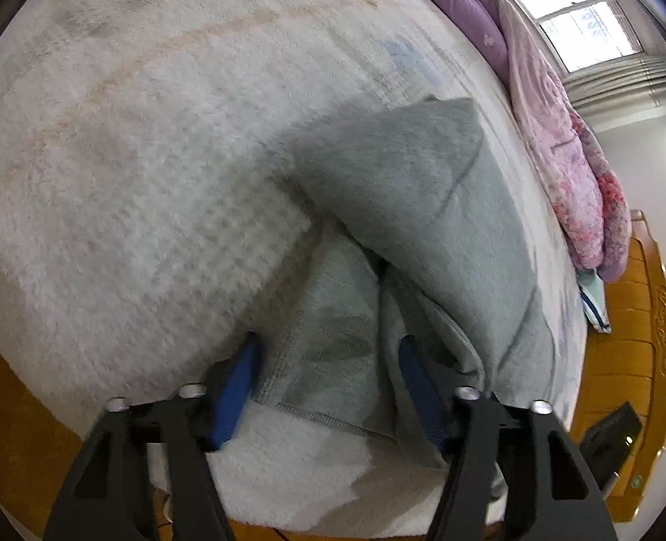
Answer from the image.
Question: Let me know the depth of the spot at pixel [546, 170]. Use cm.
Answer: 48.4

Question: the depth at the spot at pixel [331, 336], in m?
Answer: 0.117

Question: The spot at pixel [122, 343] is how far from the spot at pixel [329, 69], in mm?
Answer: 197

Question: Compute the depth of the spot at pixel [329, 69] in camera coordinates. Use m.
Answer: 0.149

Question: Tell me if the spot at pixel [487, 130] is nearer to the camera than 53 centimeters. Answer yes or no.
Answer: Yes

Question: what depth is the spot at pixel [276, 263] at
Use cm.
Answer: 11.5

